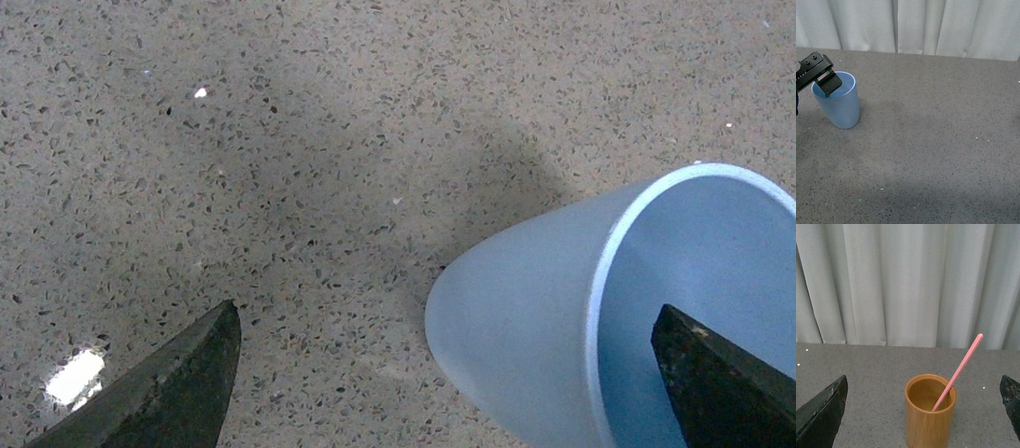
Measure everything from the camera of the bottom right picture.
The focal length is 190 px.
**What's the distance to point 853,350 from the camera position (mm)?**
605 mm.

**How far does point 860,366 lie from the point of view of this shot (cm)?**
53.7 cm.

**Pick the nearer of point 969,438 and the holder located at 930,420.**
The holder located at 930,420.

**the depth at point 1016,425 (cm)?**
8.7 cm.

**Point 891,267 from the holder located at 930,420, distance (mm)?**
418 mm.

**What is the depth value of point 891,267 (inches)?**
20.9 in.

